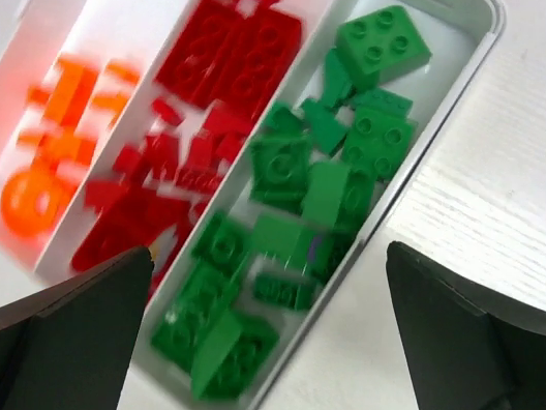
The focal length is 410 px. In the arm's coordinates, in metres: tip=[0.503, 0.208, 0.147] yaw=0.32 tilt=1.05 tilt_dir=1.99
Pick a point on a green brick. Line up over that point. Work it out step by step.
Green brick: at (380, 45)
Going straight down, the gripper lands at: (292, 257)
Error right in the picture ≈ 0.048 m
Error up in the picture ≈ 0.107 m
Picture right, in the arm's axes = (cos(yaw), sin(yaw)) = (cos(0.32), sin(0.32)) = (0.949, 0.315)
Picture up, in the arm's axes = (-sin(yaw), cos(yaw)) = (-0.315, 0.949)
Move = error right · picture right + error up · picture up = 0.048 · (0.949, 0.315) + 0.107 · (-0.315, 0.949) = (0.012, 0.117) m
New position = tip + move = (0.503, 0.208) + (0.012, 0.117) = (0.515, 0.325) m
Distance to move = √(0.012² + 0.117²) = 0.118 m
Already lined up (within 0.02 m)? 0.118 ≥ 0.02, so no
